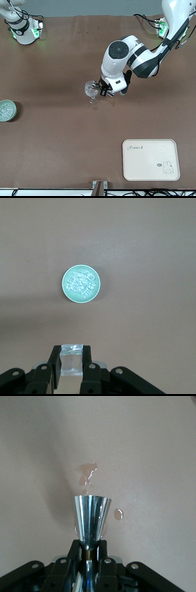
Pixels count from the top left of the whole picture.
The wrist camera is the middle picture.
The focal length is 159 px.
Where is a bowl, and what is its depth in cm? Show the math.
Location: (66, 291)
Endpoints: (67, 270), (94, 297)
Size in the image = sqrt((94 - 67)^2 + (297 - 270)^2) = 38 px
Physical size: about 13.6 cm
Depth = focal length * physical size / size in the image = 159 * 13.6 / 38 = 56.9 cm
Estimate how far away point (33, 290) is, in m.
0.61
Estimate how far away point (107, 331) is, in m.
0.64
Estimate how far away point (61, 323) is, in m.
0.64
